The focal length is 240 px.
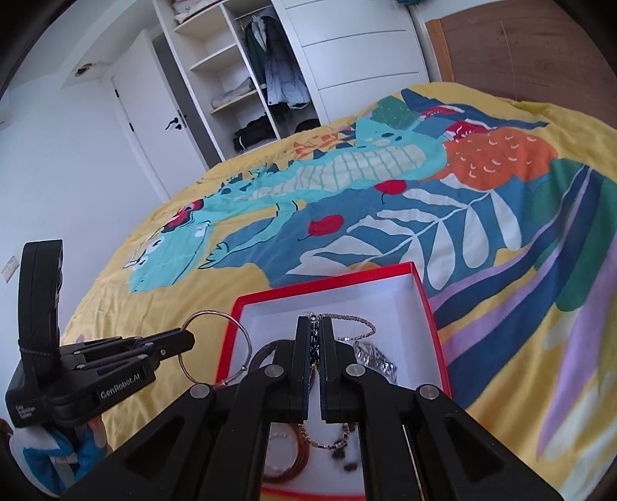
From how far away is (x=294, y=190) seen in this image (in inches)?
20.11

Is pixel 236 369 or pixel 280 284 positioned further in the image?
pixel 280 284

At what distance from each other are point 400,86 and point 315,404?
1519 mm

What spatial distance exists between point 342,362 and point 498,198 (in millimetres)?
328

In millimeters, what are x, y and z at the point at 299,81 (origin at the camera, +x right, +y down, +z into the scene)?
(-87, -1036, 1062)

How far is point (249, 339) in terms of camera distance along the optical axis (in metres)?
0.261

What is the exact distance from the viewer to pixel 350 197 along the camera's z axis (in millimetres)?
411

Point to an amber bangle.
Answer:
(297, 459)

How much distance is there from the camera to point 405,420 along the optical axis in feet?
0.200

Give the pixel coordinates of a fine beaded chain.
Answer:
[355,319]

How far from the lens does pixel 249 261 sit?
372 mm

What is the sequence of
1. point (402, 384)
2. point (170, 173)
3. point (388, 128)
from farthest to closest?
1. point (170, 173)
2. point (388, 128)
3. point (402, 384)

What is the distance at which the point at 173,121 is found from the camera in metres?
1.347

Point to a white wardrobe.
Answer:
(347, 50)

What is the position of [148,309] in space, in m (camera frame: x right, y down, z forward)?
(-0.332, 0.093, 0.387)

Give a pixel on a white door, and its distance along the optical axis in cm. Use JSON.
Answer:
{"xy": [155, 127], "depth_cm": 145.6}

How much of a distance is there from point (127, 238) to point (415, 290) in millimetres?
1395

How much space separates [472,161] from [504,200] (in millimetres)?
122

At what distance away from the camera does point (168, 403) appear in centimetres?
22.8

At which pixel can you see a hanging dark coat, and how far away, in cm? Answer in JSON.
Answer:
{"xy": [278, 73], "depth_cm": 105.2}

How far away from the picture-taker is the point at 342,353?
9.0 centimetres
